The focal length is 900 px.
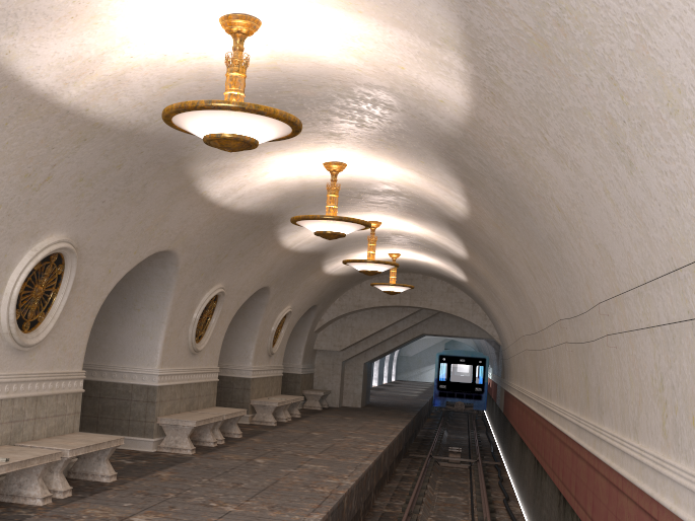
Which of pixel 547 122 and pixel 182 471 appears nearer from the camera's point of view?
pixel 547 122

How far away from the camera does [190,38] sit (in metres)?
6.79

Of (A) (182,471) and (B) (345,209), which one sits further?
(B) (345,209)

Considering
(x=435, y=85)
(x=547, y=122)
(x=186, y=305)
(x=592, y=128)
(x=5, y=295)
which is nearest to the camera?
(x=592, y=128)

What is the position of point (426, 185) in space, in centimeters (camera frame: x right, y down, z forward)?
(97, -92, 1123)

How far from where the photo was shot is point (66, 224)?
8.86 metres

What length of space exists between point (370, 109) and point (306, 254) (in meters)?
9.62

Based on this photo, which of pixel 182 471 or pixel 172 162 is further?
pixel 182 471

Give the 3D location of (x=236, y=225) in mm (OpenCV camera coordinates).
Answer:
(-1623, -513, 13132)

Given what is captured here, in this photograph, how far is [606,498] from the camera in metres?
7.10

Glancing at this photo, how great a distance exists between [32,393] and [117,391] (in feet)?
13.2

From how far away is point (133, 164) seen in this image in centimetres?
899

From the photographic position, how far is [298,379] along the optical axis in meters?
25.0

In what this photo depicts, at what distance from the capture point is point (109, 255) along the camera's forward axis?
10.2 metres

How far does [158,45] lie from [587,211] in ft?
11.1

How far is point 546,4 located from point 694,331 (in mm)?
1658

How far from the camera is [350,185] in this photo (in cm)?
1272

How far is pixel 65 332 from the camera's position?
9.88 m

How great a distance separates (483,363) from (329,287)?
15718 mm

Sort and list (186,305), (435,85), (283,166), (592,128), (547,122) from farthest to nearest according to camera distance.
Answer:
(186,305) → (283,166) → (435,85) → (547,122) → (592,128)

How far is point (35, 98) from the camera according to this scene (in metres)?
6.79

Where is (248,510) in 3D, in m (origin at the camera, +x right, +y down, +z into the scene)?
(-1.01, 2.55, 9.05)

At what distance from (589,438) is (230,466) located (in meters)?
5.66
